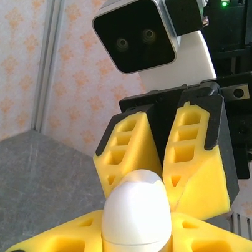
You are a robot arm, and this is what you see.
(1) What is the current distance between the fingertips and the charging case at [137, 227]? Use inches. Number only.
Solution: 1.1
